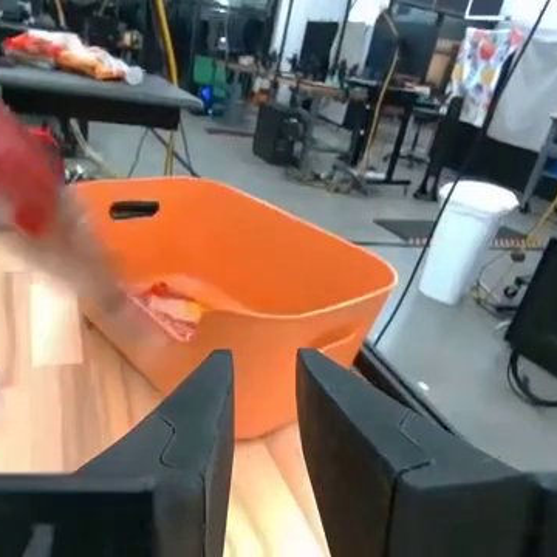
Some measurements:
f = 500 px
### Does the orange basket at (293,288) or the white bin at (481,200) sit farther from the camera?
the white bin

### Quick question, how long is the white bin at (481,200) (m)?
0.663 metres

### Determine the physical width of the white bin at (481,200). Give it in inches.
9.8 inches

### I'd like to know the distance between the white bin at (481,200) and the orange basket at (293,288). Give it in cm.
234.7 centimetres

